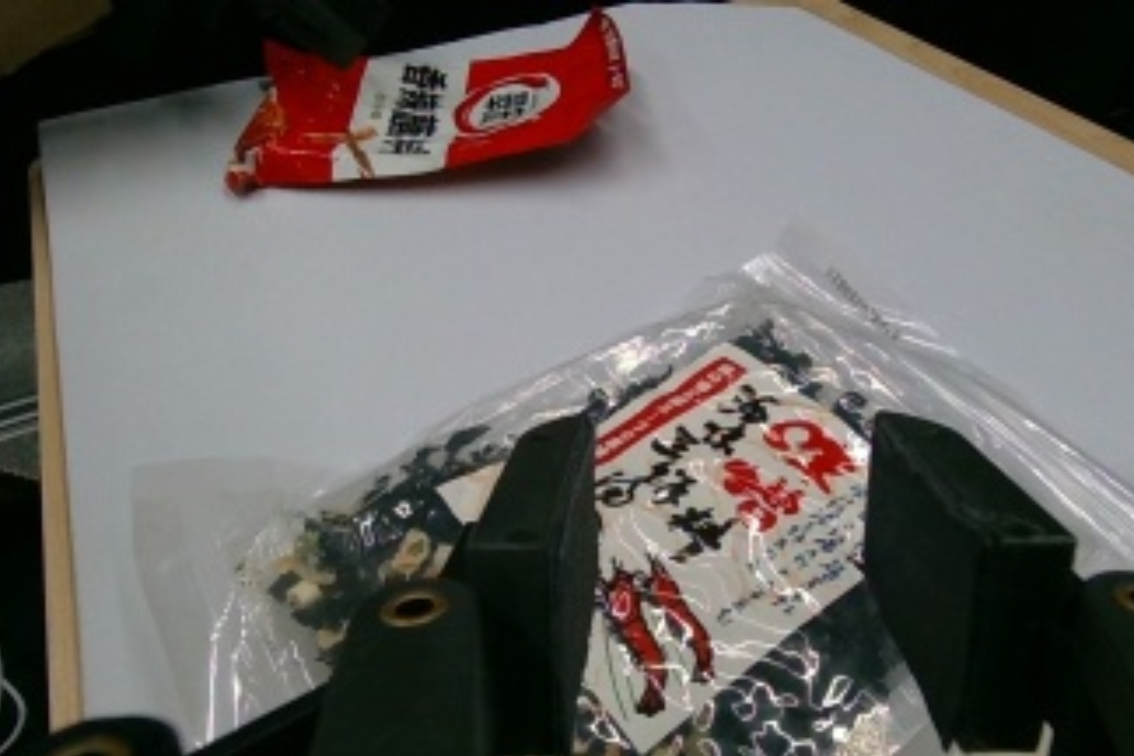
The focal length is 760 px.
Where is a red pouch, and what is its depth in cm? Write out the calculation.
Location: (418, 113)
Edges: (254, 118), (626, 81)
Size in pixels = sqrt((626 - 254)^2 + (118 - 81)^2) = 374 px
Physical size: about 19.9 cm
Distance = focal length * physical size / size in pixels = 760 * 19.9 / 374 = 40.4 cm
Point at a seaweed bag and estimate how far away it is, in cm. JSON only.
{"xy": [754, 708], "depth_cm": 18.6}
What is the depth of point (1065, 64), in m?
1.425
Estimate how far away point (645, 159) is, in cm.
41.6
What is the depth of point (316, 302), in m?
0.330
